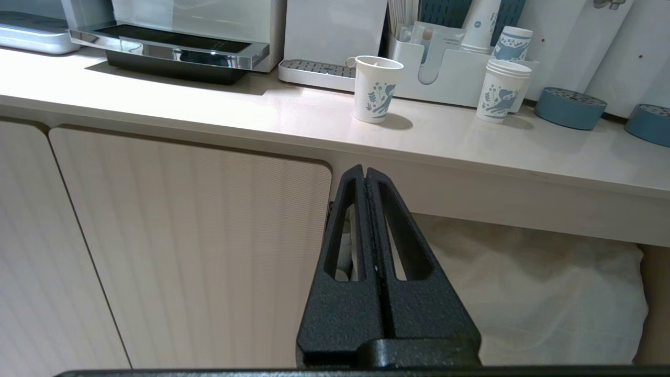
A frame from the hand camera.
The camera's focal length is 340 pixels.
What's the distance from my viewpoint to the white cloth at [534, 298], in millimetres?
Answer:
Roughly 768 millimetres.
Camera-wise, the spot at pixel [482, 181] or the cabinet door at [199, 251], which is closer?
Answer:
The spot at pixel [482, 181] is the nearer one.
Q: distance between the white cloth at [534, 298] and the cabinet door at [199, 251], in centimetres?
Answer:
roughly 71.4 centimetres
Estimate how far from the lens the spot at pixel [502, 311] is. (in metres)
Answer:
That's 0.784 metres.
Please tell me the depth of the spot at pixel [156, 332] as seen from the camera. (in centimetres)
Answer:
Its depth is about 73.2 centimetres.
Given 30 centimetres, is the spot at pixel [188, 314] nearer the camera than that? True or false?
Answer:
False
